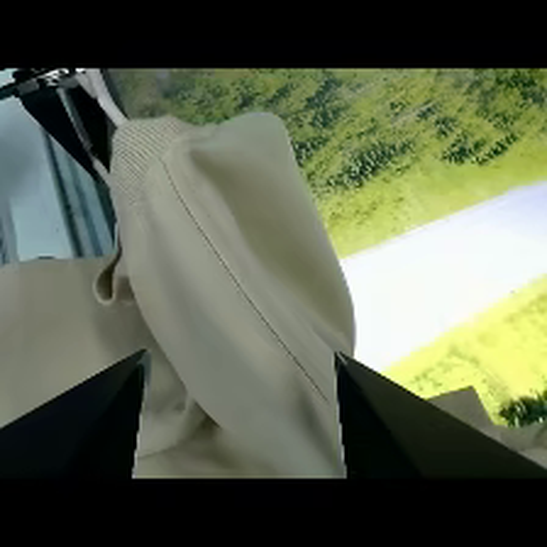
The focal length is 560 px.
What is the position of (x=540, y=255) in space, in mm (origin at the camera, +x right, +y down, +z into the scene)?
(242, -39, 448)

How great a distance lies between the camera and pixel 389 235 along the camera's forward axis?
1.625ft

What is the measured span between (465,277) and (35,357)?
0.374 metres

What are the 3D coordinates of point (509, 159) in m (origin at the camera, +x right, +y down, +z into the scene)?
(0.236, -0.125, 0.489)

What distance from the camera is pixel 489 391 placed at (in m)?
0.417

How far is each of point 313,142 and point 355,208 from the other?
0.304ft

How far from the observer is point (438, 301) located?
1.503 feet

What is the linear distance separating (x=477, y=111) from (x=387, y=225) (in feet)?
0.463

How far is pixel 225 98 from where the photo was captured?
62.8 cm

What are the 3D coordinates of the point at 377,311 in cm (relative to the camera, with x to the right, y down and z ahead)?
(11.9, 0.6, 47.4)

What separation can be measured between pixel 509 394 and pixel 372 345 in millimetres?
106

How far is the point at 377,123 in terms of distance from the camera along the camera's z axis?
54.7 centimetres

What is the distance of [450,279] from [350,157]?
15.9cm

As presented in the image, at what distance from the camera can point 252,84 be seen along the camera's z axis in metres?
0.625

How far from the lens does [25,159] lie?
27.64 inches

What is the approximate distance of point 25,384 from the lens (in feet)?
1.599

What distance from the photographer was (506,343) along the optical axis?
42.8 cm

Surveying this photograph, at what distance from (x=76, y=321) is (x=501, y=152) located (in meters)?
0.403
